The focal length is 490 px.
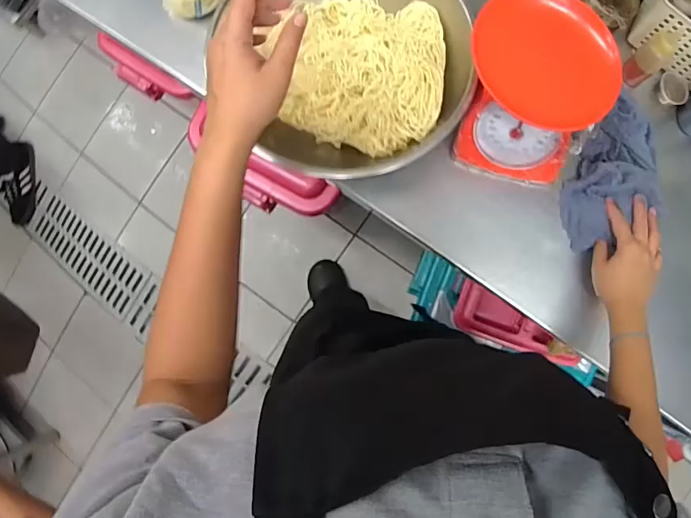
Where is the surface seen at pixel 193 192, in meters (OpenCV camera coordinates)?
(-0.118, -0.050, 0.367)

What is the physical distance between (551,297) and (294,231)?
0.937 metres

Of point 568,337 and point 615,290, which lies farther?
point 568,337

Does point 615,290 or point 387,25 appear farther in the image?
point 387,25

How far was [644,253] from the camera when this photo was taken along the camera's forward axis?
0.498 metres

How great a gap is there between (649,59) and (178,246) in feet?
1.968

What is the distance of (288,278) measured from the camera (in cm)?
139.4

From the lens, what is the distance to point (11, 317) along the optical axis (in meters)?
1.409

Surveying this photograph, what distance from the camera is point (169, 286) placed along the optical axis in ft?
1.212

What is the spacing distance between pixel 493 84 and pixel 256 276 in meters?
1.086

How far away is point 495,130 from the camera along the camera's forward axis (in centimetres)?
54.7

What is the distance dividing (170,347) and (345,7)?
0.467 m

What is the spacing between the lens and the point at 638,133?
569 millimetres

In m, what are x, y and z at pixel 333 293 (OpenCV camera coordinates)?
(-0.032, 0.095, 1.338)

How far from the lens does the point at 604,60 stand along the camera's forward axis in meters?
0.423

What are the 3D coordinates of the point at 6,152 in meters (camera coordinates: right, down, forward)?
(-1.179, -0.343, 1.387)

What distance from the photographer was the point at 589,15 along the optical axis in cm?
42.3

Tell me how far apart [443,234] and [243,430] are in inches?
16.98

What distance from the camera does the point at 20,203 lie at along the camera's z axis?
1.414m

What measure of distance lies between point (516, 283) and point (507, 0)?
13.41 inches
